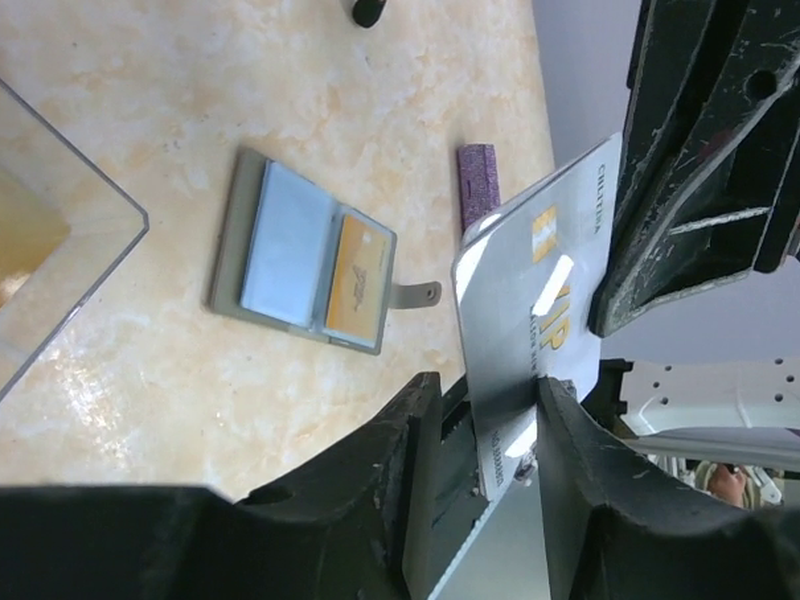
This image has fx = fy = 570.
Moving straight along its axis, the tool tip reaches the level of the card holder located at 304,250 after 7.8 inches.
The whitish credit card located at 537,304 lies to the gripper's right.
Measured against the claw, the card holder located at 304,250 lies left.
